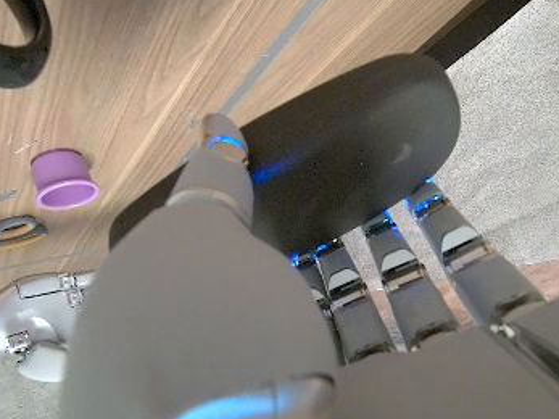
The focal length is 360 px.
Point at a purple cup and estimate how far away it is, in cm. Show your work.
Location: (66, 189)
Edge pixels: (58, 148), (70, 208)
Apparent size = sqrt((70 - 58)^2 + (208 - 148)^2) = 61 px
Real size: about 6.4 cm
Distance = focal length * real size / apparent size = 360 * 6.4 / 61 = 37.8 cm
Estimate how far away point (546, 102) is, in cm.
40.3
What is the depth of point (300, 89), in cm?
47.7
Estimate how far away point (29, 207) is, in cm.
46.1
